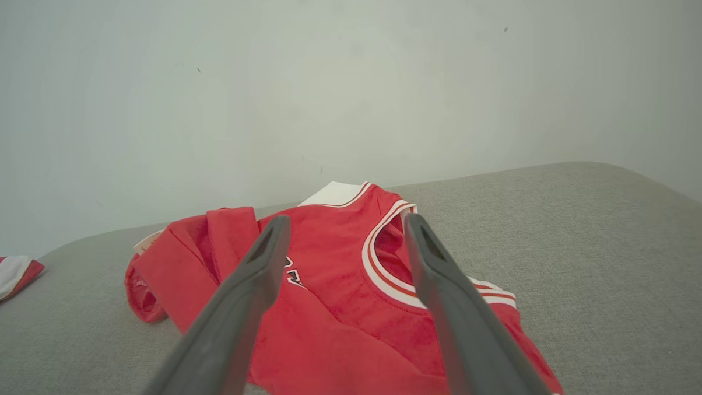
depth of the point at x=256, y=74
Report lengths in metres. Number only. 0.566
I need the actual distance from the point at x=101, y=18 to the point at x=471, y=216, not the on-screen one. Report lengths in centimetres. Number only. 75.6
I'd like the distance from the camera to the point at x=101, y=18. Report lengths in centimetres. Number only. 55.3
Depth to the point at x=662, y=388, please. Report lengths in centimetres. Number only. 14.3
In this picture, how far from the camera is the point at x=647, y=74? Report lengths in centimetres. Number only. 49.5
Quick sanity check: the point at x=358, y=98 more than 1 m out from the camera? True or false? false
